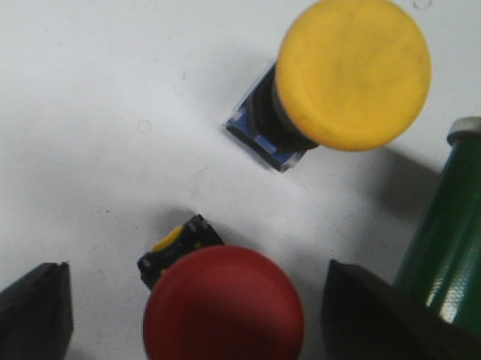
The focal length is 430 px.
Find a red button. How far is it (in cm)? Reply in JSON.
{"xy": [222, 319], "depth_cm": 10.1}
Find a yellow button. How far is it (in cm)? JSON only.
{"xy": [352, 74], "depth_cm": 10.6}
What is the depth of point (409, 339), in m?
0.079
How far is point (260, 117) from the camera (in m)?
0.146
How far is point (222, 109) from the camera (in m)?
0.177
